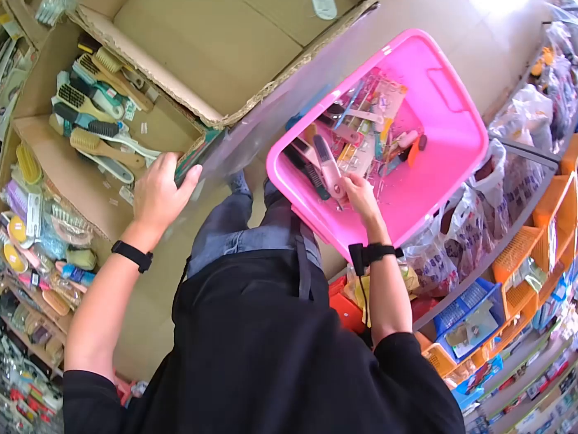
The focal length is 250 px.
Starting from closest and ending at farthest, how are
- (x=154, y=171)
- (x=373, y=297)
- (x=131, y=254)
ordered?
(x=131, y=254)
(x=154, y=171)
(x=373, y=297)

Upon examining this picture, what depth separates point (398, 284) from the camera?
1.389ft

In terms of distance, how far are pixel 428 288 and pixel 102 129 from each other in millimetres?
1554

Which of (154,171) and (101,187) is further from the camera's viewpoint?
(101,187)

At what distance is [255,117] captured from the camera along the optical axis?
48.7 cm

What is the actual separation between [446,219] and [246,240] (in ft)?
3.191

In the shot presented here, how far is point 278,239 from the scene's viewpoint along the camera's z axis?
55.0 centimetres

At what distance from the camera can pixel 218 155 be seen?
1.659ft

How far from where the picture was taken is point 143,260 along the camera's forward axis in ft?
1.078

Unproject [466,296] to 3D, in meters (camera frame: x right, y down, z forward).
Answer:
(0.610, 0.276, 0.676)

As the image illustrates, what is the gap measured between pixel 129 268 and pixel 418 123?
0.919 meters

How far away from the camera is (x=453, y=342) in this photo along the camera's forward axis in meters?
0.845

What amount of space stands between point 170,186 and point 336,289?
103.8 centimetres

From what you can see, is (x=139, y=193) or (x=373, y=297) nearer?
(x=139, y=193)

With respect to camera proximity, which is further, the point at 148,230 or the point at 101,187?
the point at 101,187

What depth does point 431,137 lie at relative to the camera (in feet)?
2.482

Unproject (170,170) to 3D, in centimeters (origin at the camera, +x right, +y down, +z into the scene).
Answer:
(-18.0, -7.1, 35.2)

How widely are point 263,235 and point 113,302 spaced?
36.4 cm

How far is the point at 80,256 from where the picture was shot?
51.6 cm

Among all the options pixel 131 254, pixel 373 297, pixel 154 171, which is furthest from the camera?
pixel 373 297

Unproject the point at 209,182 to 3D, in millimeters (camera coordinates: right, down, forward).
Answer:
(-320, -137, 982)

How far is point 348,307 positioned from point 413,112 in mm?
918

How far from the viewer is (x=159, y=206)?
13.73 inches
